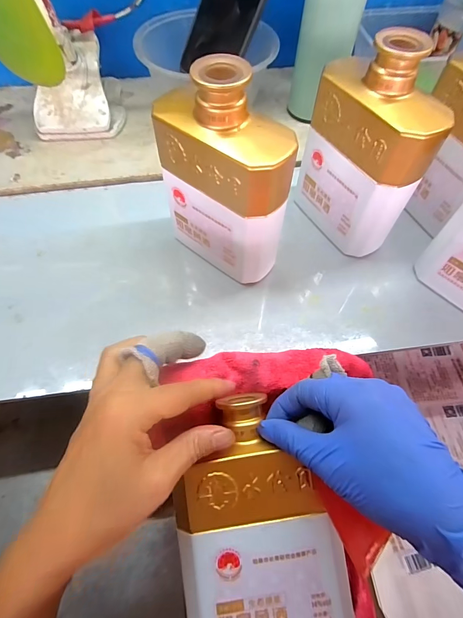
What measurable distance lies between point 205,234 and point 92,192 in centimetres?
17.4

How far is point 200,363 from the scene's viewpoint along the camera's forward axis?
26.0cm

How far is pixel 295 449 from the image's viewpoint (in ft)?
0.685

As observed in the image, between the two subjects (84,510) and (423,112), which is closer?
(84,510)

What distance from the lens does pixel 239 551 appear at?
8.70 inches

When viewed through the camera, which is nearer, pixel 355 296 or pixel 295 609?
pixel 295 609

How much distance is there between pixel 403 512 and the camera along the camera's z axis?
0.557 feet

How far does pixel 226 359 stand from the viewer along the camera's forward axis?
0.266 metres

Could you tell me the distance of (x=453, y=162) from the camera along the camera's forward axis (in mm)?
310

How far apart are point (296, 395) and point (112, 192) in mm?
311

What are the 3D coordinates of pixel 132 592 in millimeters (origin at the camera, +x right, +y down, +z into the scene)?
(-89, 254, 303)

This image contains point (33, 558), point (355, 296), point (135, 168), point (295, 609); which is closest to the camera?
point (33, 558)

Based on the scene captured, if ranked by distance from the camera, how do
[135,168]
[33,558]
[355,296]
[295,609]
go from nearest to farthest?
[33,558], [295,609], [355,296], [135,168]

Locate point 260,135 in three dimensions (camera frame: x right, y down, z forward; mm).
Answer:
(19, -115, 221)

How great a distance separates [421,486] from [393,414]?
0.035 m

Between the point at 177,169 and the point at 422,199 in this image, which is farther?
the point at 422,199

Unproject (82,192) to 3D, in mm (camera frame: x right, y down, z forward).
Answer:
(-172, -135, 384)

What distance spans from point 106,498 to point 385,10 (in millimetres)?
658

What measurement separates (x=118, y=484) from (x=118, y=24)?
53.0 centimetres

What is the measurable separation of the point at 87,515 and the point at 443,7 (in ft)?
2.207

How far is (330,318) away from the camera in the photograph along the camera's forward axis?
12.26 inches

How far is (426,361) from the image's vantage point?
418mm

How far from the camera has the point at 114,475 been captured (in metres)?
0.174
